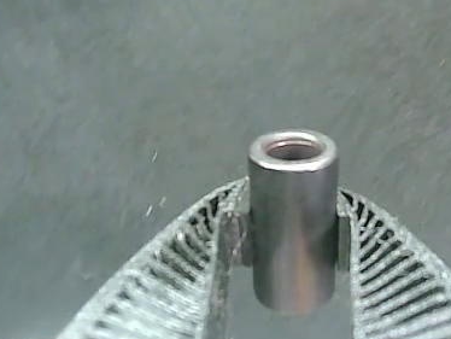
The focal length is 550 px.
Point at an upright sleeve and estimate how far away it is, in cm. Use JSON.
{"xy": [293, 190], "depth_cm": 11.3}
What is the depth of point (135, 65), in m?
0.217
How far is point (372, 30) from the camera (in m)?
0.247
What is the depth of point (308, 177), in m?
0.112
